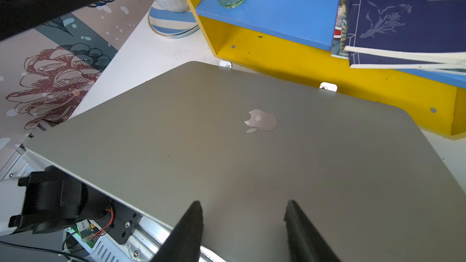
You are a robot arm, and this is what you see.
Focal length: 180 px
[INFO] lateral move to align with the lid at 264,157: Right by 15 mm.
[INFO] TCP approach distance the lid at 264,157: 49 mm.
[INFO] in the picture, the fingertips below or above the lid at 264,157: Below.
